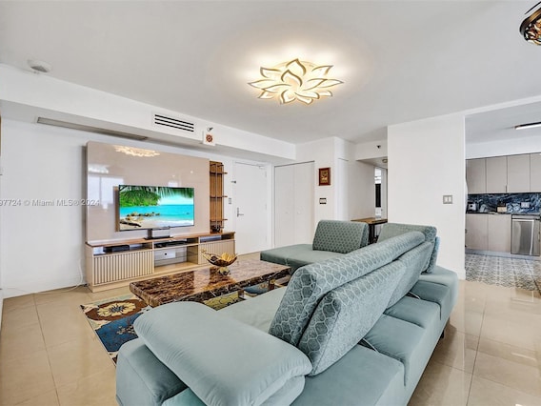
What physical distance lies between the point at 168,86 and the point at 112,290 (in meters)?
2.69

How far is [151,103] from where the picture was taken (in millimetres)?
3644

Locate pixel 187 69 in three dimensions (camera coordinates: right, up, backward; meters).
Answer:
(-0.85, 1.38, -2.75)

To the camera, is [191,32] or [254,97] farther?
[254,97]

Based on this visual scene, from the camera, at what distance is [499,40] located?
214 centimetres

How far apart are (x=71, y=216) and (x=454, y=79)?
5112 millimetres

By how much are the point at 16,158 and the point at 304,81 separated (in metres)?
3.58

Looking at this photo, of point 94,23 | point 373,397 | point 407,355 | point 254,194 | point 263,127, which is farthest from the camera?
point 254,194

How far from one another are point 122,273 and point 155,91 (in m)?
2.43

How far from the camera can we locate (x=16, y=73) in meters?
2.76

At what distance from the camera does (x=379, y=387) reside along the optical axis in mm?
984

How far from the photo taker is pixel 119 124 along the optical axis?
3.47 m

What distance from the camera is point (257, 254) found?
595 centimetres

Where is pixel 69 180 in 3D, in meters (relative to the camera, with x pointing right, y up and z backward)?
(-2.73, 0.30, -3.71)

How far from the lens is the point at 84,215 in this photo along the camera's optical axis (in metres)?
3.83

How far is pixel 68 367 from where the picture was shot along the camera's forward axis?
190cm

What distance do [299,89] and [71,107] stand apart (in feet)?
8.43

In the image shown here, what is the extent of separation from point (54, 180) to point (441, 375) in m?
4.63

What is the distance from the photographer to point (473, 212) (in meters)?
5.87

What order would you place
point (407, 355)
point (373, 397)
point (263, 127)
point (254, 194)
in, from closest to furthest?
point (373, 397) < point (407, 355) < point (263, 127) < point (254, 194)

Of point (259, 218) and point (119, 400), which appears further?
point (259, 218)

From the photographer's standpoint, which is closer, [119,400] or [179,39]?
[119,400]

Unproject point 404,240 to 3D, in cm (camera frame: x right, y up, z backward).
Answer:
(90, -25, -173)
